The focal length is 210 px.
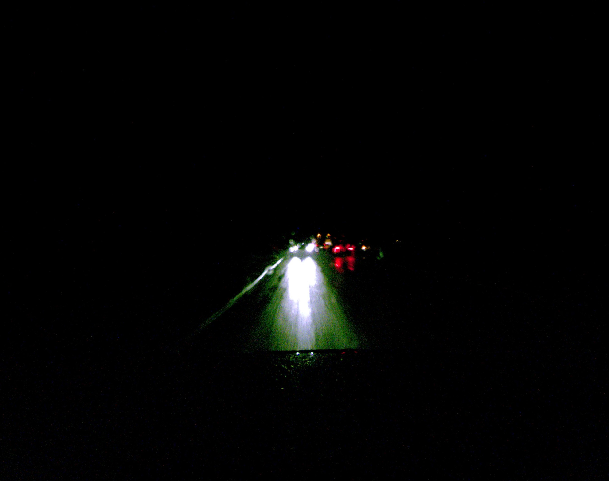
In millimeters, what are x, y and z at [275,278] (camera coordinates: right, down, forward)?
(-1381, 1627, 9827)

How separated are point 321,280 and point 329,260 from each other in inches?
363

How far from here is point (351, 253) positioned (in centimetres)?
1929

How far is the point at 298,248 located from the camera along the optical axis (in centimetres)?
2352

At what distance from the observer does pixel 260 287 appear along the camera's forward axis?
7.77 metres

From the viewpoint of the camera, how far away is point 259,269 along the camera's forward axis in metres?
12.0

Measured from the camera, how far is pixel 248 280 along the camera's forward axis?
28.4 ft

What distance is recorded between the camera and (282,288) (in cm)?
773

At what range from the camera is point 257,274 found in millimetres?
10225

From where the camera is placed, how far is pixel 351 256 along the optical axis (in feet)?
70.5

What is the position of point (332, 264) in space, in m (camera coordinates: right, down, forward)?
(1.89, 1.50, 15.23)

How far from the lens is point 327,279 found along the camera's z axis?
30.4ft

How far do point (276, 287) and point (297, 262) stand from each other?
905cm

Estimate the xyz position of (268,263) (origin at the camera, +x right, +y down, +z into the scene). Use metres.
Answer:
(-2.50, 1.43, 14.54)
